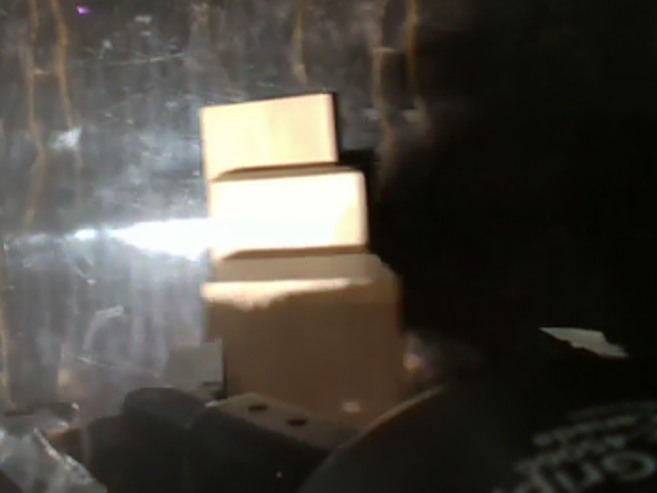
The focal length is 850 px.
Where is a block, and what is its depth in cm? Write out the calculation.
Location: (266, 134)
Endpoints: (203, 144), (333, 129)
Apparent size = √((333 - 203)² + (144 - 129)²) = 131 px
Real size ≈ 4.8 cm
Distance from the camera = focal length · real size / apparent size = 850 · 4.8 / 131 = 31.1 cm
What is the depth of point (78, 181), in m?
0.364
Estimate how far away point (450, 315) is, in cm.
35.5
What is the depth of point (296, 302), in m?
0.210
